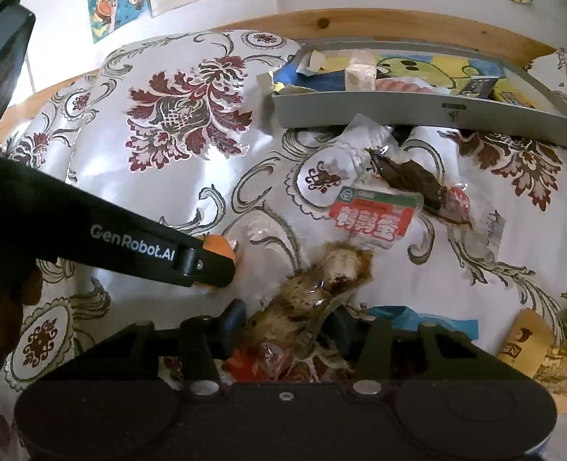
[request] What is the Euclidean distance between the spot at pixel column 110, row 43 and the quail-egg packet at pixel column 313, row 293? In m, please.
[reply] 0.829 metres.
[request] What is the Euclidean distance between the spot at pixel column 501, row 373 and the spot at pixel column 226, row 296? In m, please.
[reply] 0.152 metres.
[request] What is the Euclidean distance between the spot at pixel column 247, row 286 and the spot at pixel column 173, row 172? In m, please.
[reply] 0.131 metres.
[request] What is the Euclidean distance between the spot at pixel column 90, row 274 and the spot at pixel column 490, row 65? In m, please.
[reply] 0.586 metres.
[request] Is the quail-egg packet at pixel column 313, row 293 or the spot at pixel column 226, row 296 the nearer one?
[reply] The quail-egg packet at pixel column 313, row 293.
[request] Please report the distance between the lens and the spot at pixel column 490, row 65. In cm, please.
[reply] 30.7 centimetres.
